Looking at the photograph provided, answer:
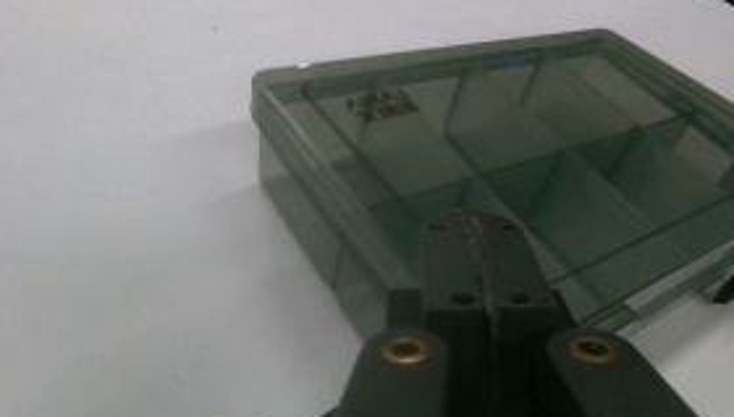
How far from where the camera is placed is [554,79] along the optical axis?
260 millimetres

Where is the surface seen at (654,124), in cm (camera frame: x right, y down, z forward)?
(12.6, -3.7, 24.2)

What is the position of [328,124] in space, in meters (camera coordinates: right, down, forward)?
(-0.013, -0.028, 0.197)

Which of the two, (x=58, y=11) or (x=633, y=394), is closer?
(x=633, y=394)

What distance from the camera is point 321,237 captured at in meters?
0.189

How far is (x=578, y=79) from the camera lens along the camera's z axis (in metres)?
0.254

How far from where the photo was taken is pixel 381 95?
222 mm

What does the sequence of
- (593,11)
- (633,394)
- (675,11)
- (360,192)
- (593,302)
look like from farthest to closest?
1. (675,11)
2. (593,11)
3. (360,192)
4. (593,302)
5. (633,394)

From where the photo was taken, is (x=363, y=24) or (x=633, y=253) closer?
(x=633, y=253)

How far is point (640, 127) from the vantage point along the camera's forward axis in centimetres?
23.5

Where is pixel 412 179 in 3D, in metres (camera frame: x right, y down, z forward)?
(0.015, -0.009, 0.186)

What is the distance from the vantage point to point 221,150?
238mm

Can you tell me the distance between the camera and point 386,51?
32.4 centimetres

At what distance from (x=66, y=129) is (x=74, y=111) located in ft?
0.038

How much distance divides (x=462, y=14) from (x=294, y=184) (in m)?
0.239

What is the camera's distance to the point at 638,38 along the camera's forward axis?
413 millimetres

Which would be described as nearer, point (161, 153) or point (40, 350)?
point (40, 350)

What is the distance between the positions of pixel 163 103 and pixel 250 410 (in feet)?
0.484

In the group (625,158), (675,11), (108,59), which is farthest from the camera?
(675,11)

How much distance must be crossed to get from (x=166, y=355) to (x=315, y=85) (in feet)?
0.346

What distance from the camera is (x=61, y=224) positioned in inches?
7.79

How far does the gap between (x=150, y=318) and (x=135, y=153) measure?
0.078m

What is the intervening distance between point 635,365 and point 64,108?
0.786 ft
